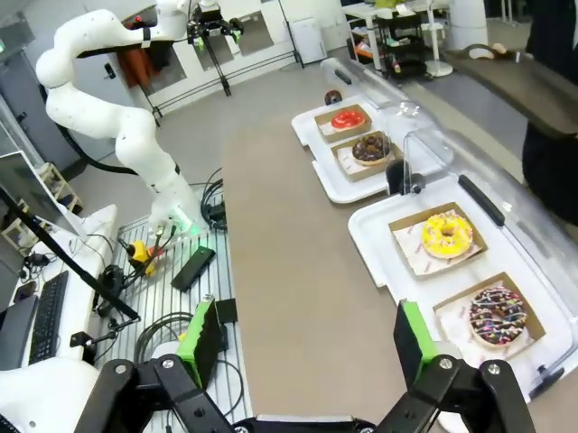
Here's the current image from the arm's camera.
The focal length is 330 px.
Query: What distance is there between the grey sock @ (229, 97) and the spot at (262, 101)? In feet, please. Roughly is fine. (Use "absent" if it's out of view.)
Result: absent
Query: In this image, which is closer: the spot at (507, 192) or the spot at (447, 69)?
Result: The spot at (507, 192).
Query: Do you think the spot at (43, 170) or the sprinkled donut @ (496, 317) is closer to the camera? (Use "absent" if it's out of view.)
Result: The sprinkled donut @ (496, 317).
